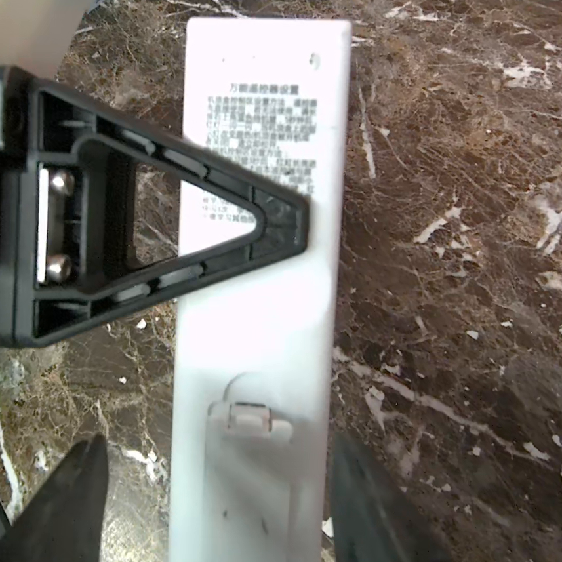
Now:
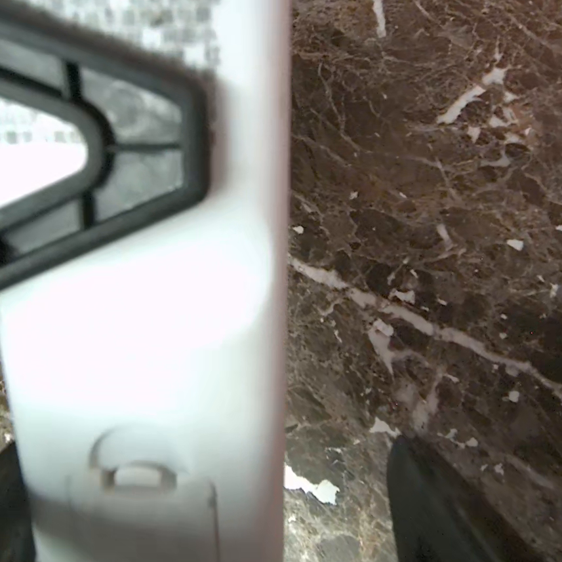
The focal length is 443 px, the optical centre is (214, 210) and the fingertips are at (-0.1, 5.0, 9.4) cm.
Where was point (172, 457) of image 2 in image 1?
[270, 397]
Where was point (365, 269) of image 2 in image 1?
[362, 347]
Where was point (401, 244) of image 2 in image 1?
[389, 330]
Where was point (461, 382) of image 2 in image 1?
[437, 439]
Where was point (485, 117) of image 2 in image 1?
[448, 241]
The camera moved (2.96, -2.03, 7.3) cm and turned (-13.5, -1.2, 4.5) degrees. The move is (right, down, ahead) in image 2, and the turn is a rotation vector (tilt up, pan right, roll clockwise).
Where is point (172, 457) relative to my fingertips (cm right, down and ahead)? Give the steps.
In image 1: (270, 397)
Lens distortion: small
Corrected for the turn = (270, 397) rotated by (13.5, 1.2, -4.5) degrees = (285, 279)
Disparity in y = 279 - 457 = -178 px
Pixels from centre = 279 - 210 = 69 px
Depth = (focal length * move down - pixels from centre * move ahead) / disparity = (443 * (-2.03) - 69 * 7.3) / (-178) = (-899.29 - 503.7) / (-178) = -1402.99 / (-178) = 7.9 cm
Right of the camera ≈ -0.7 cm
Down from the camera ≈ 4.1 cm
From the fingertips = (right, down, depth) - fingertips = (-0.7, 4.1, 7.9) - (-0.1, 5.0, 9.4) = (-0.6, -0.9, -1.5) cm
Between the fingers? maybe
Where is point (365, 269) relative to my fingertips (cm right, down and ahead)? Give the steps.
In image 1: (362, 347)
Lens distortion: small, but non-square pixels can throw off triangulation
Depth by eye ≈ 21.0 cm
Right of the camera ≈ 7.2 cm
Down from the camera ≈ 2.6 cm
From the fingertips = (right, down, depth) - fingertips = (7.2, 2.6, 21.0) - (-0.1, 5.0, 9.4) = (7.3, -2.4, 11.6) cm
Between the fingers? no
